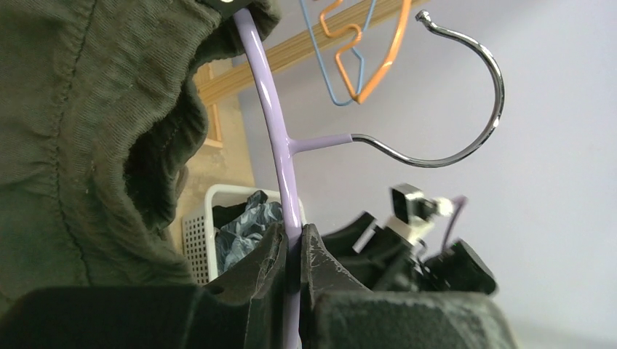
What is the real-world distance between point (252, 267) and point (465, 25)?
783mm

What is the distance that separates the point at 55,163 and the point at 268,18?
95 millimetres

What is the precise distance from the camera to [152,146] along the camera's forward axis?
13.9cm

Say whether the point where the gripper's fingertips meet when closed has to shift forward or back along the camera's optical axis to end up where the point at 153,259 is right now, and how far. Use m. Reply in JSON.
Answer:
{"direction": "back", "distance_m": 0.019}

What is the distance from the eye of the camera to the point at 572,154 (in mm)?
621

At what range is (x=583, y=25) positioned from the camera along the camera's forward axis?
61.0 centimetres

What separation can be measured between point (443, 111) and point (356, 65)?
236 mm

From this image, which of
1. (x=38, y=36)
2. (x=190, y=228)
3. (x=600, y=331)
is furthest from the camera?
(x=600, y=331)

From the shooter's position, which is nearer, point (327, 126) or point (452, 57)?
point (452, 57)

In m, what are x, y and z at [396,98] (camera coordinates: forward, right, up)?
(0.736, 0.197, 0.187)

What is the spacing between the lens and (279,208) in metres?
0.683

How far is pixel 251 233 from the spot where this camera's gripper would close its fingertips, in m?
0.447

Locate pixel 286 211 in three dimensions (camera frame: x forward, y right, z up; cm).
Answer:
(12.2, -1.1, -1.3)

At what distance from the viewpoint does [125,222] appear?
117 mm

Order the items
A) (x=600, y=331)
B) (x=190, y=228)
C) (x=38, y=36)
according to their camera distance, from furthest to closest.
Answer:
(x=600, y=331) → (x=190, y=228) → (x=38, y=36)

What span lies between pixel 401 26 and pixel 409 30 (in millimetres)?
509

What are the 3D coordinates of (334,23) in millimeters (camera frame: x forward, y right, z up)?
(540, 37, 267)

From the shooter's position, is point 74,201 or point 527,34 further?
point 527,34

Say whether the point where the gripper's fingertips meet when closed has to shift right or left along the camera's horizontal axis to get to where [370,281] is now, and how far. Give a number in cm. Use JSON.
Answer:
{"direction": "right", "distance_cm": 7.0}

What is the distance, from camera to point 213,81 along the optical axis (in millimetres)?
653

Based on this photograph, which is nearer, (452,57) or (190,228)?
(190,228)

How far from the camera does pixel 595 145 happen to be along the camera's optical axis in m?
0.609

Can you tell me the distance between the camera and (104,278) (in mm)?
131

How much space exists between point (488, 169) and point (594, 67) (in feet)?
0.889

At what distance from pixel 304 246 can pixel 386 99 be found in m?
0.694

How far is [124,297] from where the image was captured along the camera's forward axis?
33 millimetres

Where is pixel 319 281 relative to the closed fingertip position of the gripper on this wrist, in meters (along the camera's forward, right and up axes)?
(-0.068, 0.009, -0.001)
